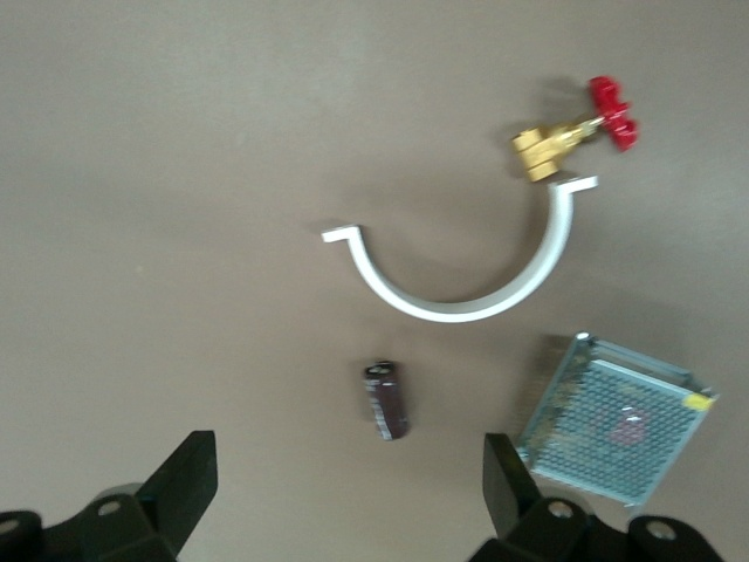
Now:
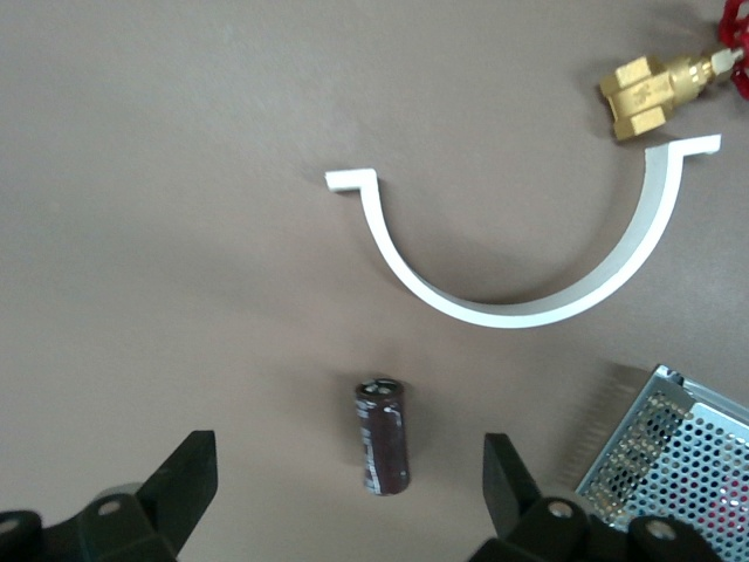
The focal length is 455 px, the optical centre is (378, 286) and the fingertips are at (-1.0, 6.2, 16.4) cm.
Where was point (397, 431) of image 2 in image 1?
[397, 397]
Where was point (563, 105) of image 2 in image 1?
[487, 159]
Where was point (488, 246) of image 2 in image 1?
[446, 263]
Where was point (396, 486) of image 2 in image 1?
[400, 433]
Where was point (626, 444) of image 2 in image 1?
[558, 388]
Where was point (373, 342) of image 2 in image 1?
[371, 336]
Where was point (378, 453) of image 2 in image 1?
[385, 413]
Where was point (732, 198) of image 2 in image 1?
[615, 212]
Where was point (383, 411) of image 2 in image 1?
[385, 385]
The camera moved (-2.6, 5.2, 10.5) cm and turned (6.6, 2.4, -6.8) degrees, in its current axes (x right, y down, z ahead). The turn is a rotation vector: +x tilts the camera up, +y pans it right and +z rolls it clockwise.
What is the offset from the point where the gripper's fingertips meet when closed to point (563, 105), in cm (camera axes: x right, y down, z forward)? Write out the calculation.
In image 1: (487, 159)
Lens distortion: small
Without the rotation = (487, 159) rotated by (-6.6, -2.4, 6.8) degrees = (475, 227)
Shift in y = 227 - 105 = 122 px
Pixels from centre = 227 - 286 = -59 px
Depth = (focal length · move down - pixels from centre · move ahead) / shift = (455 · 5.2 - (-59) · 10.5) / 122 = (2366 - (-619.5)) / 122 = 2985.5 / 122 = 24.5 cm
Right of the camera = (x - centre x) · depth / focal length = (563 - 378) · 24.5 / 455 = 10.0 cm
Down from the camera = (y - centre y) · depth / focal length = (105 - 286) · 24.5 / 455 = -9.7 cm
From the fingertips = (right, down, depth) - fingertips = (10.0, -9.7, 24.5) - (-1.0, 6.2, 16.4) = (11.0, -15.9, 8.1) cm
Is that point where the fingertips would close? no
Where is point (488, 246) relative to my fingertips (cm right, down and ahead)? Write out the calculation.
In image 1: (446, 263)
Lens distortion: small
Without the rotation = (446, 263) rotated by (-6.6, -2.4, 6.8) degrees = (426, 322)
Shift in y = 322 - 246 = 76 px
Pixels from centre = 322 - 286 = 36 px
Depth = (focal length · move down - pixels from centre · move ahead) / shift = (455 · 5.2 - 36 · 10.5) / 76 = (2366 - 378) / 76 = 1988 / 76 = 26.2 cm
Right of the camera = (x - centre x) · depth / focal length = (488 - 378) · 26.2 / 455 = 6.3 cm
Down from the camera = (y - centre y) · depth / focal length = (246 - 286) · 26.2 / 455 = -2.3 cm
From the fingertips = (right, down, depth) - fingertips = (6.3, -2.3, 26.2) - (-1.0, 6.2, 16.4) = (7.3, -8.5, 9.8) cm
Is that point where the fingertips would close? no
